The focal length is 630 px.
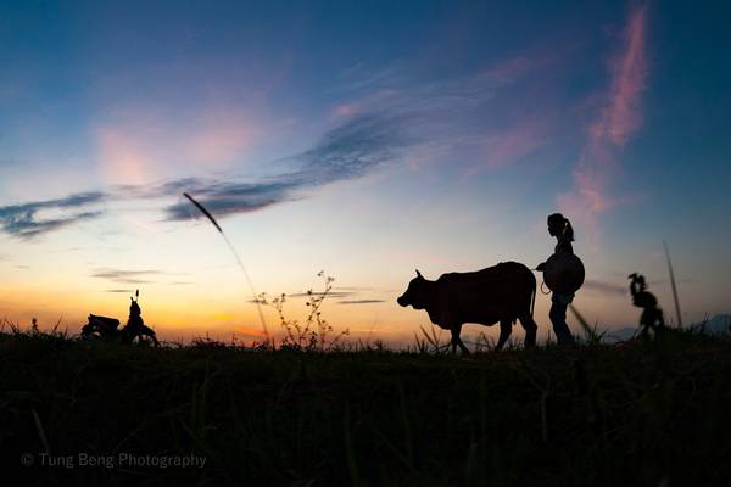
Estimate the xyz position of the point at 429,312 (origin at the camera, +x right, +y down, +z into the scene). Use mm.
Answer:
(1346, 1449, 13250)

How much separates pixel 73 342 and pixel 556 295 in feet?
24.3

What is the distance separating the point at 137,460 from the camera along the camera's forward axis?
11.9ft

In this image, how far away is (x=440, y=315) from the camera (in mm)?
12898

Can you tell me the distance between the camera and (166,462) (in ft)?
11.6

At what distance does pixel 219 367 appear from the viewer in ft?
14.8

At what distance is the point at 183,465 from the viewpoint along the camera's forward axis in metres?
3.44

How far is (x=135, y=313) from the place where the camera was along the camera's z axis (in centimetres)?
1038

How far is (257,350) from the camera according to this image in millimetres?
6395

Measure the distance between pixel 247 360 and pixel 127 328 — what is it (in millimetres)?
6085

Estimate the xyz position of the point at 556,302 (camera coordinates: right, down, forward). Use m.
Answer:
(3.15, 0.98, 10.40)

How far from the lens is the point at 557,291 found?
34.0ft

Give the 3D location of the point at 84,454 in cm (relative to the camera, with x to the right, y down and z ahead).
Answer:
(-166, 125, 372)

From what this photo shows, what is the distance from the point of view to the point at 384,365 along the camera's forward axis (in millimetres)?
4406

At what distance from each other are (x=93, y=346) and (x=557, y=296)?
7.28 m
